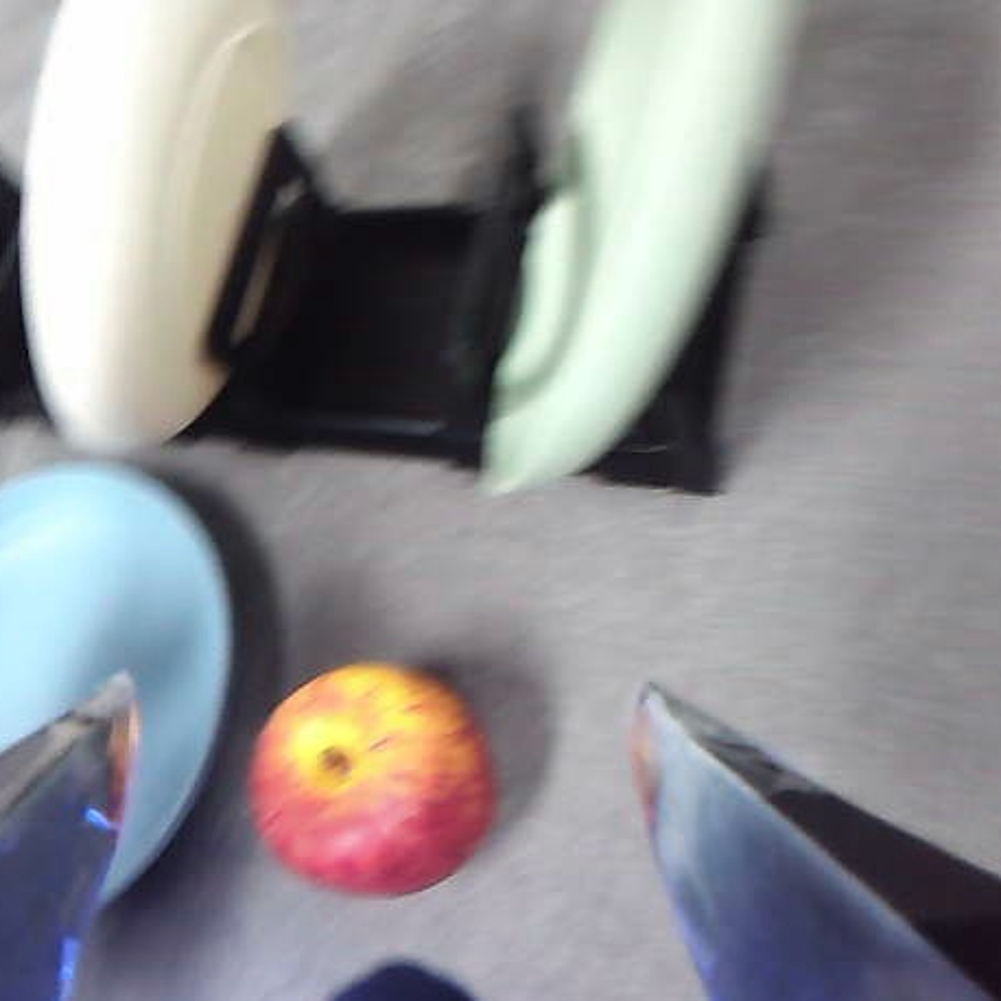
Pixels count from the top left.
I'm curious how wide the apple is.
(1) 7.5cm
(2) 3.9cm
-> 1
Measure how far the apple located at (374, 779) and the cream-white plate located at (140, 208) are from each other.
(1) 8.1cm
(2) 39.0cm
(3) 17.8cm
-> 3
